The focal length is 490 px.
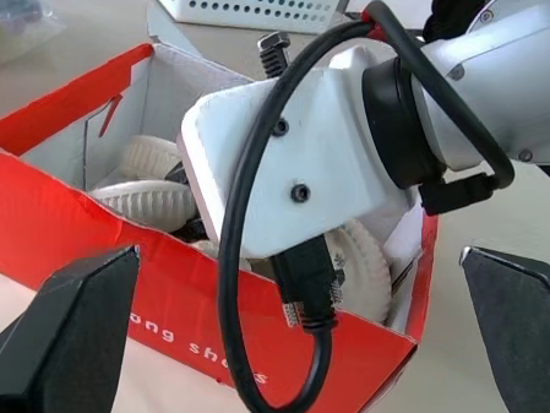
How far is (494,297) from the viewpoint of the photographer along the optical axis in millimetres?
91

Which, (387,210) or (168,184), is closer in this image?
(387,210)

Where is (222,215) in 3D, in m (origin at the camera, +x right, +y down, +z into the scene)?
(-0.014, 0.002, 0.130)

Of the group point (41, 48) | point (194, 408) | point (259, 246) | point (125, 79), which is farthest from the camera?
point (41, 48)

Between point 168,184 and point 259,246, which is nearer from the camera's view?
point 259,246

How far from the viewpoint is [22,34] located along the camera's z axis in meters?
0.359

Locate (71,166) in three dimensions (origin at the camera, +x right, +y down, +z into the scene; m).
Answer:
(-0.111, -0.022, 0.263)

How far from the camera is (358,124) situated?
0.503 feet

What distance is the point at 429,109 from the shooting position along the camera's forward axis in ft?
0.497

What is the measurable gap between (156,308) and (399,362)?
105 millimetres

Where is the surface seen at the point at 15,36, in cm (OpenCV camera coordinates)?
(-18.8, -12.3, 35.1)

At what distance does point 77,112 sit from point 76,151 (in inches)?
0.87

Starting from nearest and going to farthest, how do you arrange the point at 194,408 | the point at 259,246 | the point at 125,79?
the point at 259,246 → the point at 194,408 → the point at 125,79

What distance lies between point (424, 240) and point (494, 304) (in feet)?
0.594

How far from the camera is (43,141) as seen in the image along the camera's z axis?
0.236 metres

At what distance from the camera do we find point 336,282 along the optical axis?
0.533 ft

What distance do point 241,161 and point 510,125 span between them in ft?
0.299

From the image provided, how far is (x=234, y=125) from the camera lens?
0.440 feet

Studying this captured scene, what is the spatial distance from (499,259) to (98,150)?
0.247 m

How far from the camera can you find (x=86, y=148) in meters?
0.272

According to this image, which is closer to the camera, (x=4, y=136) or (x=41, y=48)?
(x=4, y=136)

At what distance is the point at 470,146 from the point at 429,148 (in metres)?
0.012

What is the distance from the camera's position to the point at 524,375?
0.258 feet
